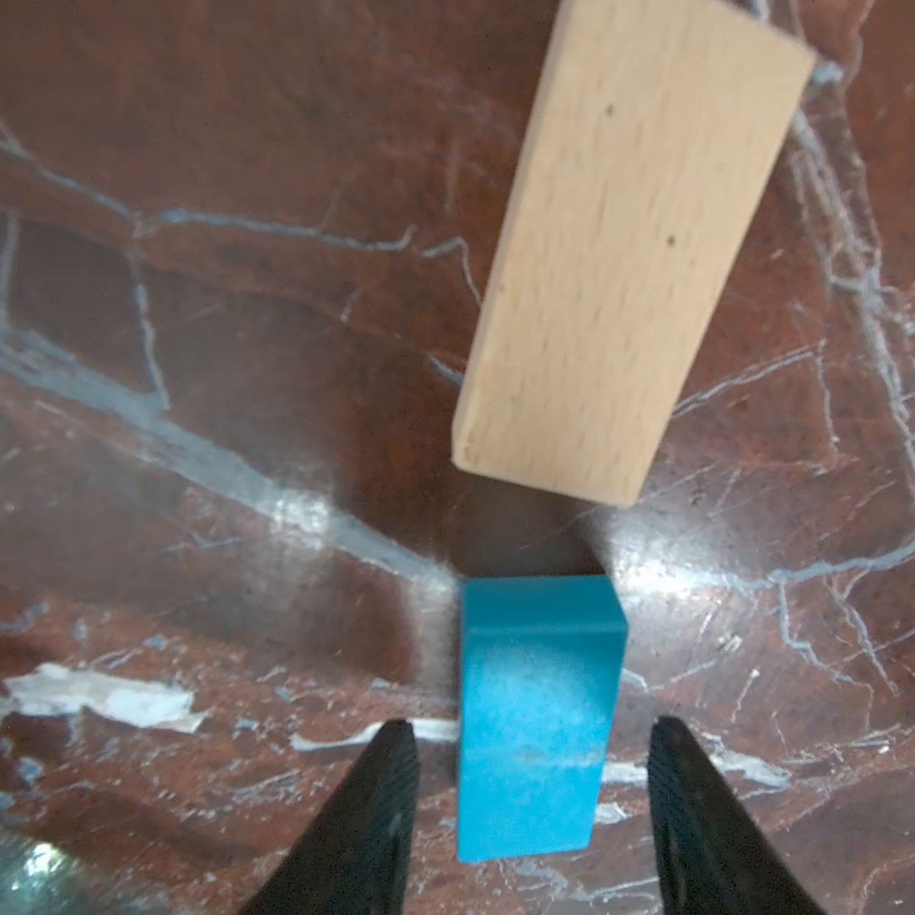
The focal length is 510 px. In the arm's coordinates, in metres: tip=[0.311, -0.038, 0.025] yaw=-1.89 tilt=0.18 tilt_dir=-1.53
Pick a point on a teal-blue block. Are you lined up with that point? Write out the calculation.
Teal-blue block: at (537, 712)
Going straight down, the gripper lands at: (532, 738)
Offset right in the image ≈ 0.001 m
Offset up in the image ≈ 0.006 m
Image right, in the arm's axes = (cos(yaw), sin(yaw)) = (cos(-1.89), sin(-1.89)) = (-0.314, -0.949)
Image up, in the arm's axes = (-sin(yaw), cos(yaw)) = (0.949, -0.314)
Move = offset right × image right + offset up × image up = 0.001 × (-0.314, -0.949) + 0.006 × (0.949, -0.314) = (0.005, -0.003) m
New position = tip + move = (0.311, -0.038) + (0.005, -0.003) = (0.316, -0.041) m
Distance to move = √(0.005² + (-0.003)²) = 0.006 m
Lined up (within 0.02 m)? 0.006 < 0.02, so yes
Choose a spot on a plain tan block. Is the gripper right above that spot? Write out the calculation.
Plain tan block: at (627, 245)
Going straight down, the gripper lands at: (532, 738)
Offset right in the image ≈ 0.013 m
Offset up in the image ≈ 0.081 m
Image right, in the arm's axes = (cos(yaw), sin(yaw)) = (cos(-1.89), sin(-1.89)) = (-0.314, -0.949)
Image up, in the arm's axes = (-sin(yaw), cos(yaw)) = (0.949, -0.314)
Move = offset right × image right + offset up × image up = 0.013 × (-0.314, -0.949) + 0.081 × (0.949, -0.314) = (0.073, -0.038) m
New position = tip + move = (0.311, -0.038) + (0.073, -0.038) = (0.384, -0.076) m
Distance to move = √(0.073² + (-0.038)²) = 0.082 m
Lined up (within 0.02 m)? 0.082 ≥ 0.02, so no
